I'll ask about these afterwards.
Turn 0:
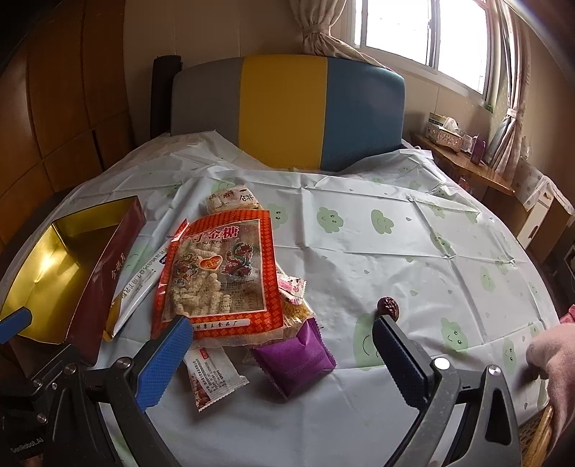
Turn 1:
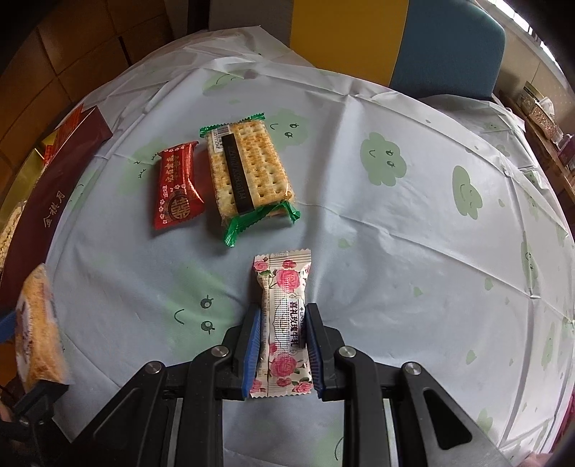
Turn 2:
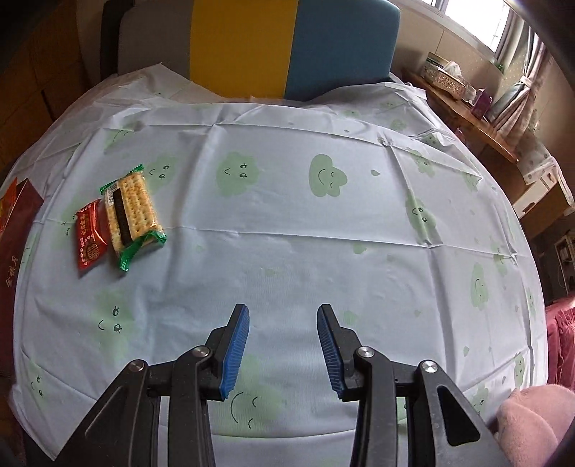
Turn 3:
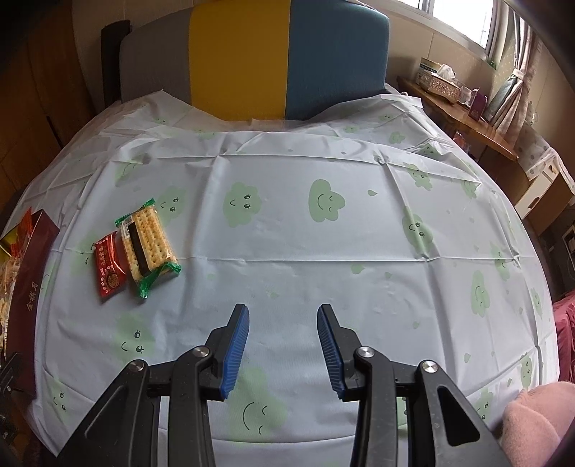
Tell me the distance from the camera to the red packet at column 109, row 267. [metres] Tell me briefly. Depth: 0.178 meters.
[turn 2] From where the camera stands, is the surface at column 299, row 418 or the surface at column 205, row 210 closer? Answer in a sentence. The surface at column 299, row 418 sits closer.
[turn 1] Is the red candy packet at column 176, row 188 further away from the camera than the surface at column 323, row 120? No.
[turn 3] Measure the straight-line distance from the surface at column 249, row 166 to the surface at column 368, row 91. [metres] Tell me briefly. Looks like 0.692 meters.
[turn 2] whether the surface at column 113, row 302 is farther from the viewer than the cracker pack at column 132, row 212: No.
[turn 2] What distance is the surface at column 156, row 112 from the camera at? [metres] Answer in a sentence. It's about 0.266 meters away.
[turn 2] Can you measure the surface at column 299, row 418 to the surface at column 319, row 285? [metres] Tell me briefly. Around 0.106 meters.
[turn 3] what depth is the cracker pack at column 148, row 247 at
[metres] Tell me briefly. Looks like 0.192 meters.
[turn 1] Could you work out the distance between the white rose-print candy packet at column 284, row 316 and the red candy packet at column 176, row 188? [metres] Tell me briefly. Close to 0.108 meters.
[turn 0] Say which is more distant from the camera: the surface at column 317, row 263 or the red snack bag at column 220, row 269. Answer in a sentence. That would be the surface at column 317, row 263.
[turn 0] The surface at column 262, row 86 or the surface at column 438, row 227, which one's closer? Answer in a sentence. The nearer one is the surface at column 438, row 227.
